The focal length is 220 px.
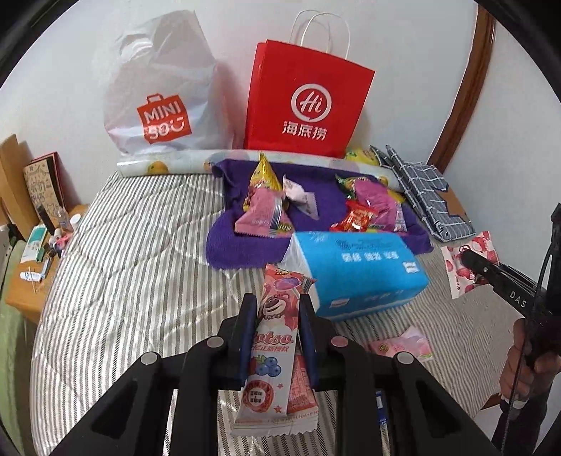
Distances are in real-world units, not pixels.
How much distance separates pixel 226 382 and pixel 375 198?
0.336 metres

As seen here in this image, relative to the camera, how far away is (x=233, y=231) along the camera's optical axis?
234 millimetres

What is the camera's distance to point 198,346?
0.070 m

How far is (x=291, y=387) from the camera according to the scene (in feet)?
0.238

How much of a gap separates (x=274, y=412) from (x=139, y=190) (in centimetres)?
37.5

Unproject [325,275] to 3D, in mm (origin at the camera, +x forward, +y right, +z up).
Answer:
(184, 39, -41)

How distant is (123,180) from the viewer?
33.0cm

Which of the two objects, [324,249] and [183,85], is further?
[183,85]

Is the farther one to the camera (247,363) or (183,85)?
(183,85)

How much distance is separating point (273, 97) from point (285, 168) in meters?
0.148

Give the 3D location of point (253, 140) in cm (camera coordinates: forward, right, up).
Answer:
(42.8, -5.5, 18.2)

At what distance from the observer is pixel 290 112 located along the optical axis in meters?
0.396

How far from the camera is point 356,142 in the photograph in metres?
0.587

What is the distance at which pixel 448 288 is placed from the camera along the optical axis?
11.31 inches

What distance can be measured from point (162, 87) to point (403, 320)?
0.487 meters

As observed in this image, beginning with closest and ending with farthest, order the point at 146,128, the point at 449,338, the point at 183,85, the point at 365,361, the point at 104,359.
the point at 365,361 < the point at 104,359 < the point at 449,338 < the point at 183,85 < the point at 146,128

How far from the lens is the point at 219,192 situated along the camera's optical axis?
0.351m

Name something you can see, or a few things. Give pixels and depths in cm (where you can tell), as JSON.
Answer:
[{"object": "blue tissue pack", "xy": [354, 271], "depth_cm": 19.2}, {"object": "wooden bedside table", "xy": [23, 297]}, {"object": "long pink bear-print snack packet", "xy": [276, 339], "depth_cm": 9.0}, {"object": "small pink packet", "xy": [404, 345], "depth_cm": 18.2}]
